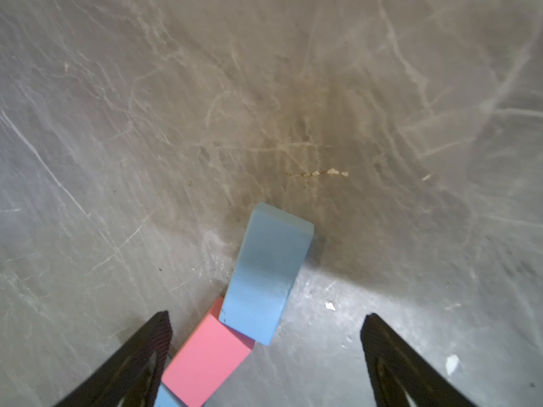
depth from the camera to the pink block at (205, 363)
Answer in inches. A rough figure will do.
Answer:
Approx. 5 inches
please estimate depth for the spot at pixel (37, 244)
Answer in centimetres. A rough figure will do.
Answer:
Approx. 15 centimetres
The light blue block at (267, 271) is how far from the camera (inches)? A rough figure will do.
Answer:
Approx. 4 inches
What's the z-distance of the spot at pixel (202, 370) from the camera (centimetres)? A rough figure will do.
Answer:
Approx. 13 centimetres
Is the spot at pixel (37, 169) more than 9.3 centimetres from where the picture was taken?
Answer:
Yep
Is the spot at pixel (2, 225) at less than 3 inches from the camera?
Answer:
Nope
